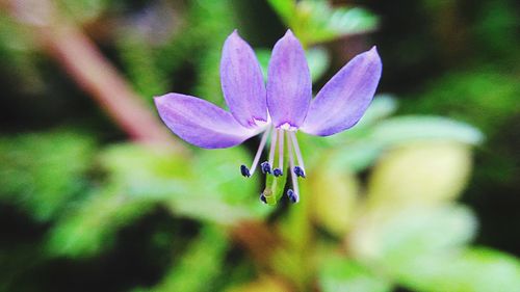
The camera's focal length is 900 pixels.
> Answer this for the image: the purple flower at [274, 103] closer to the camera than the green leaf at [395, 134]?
Yes
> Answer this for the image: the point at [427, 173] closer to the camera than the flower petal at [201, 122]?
No
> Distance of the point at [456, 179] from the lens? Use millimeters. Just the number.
116
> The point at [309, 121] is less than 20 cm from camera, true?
Yes
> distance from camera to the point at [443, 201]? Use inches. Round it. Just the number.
5
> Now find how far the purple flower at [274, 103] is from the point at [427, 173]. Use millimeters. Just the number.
43
